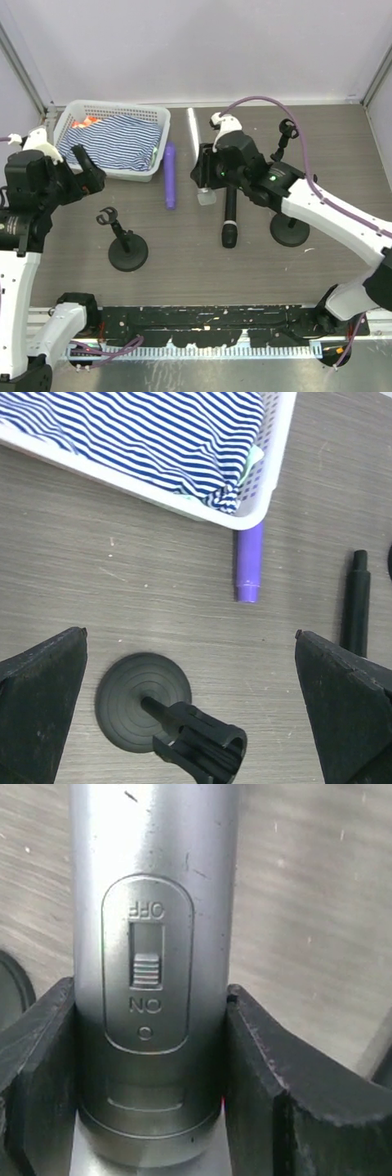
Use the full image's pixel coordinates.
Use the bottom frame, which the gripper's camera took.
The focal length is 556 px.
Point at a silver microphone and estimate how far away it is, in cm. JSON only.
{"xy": [158, 806], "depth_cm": 9.8}
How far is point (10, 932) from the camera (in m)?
0.431
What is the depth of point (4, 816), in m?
0.444
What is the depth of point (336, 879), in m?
0.352
